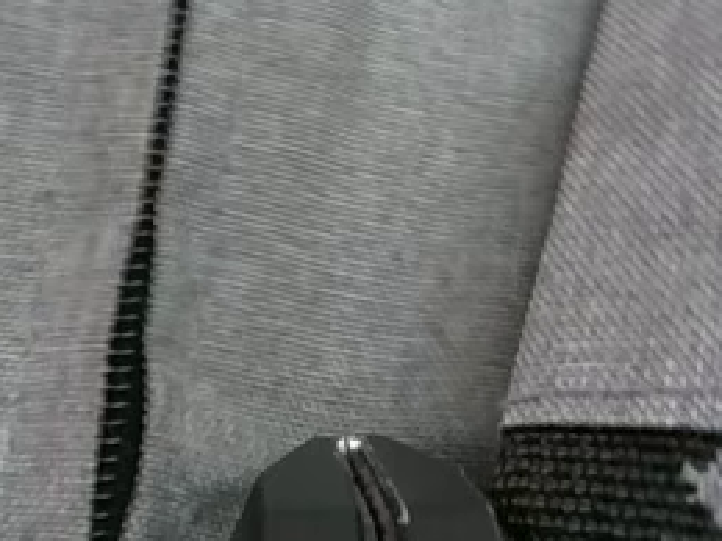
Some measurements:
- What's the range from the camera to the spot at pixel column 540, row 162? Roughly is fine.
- Roughly 12 cm
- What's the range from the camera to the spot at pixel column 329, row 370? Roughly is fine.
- Roughly 10 cm
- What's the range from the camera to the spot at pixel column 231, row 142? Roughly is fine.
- Roughly 11 cm
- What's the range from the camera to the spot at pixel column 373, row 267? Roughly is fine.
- Roughly 11 cm
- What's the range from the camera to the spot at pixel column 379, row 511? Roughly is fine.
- Roughly 8 cm
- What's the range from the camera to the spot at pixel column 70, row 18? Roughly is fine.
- Roughly 11 cm
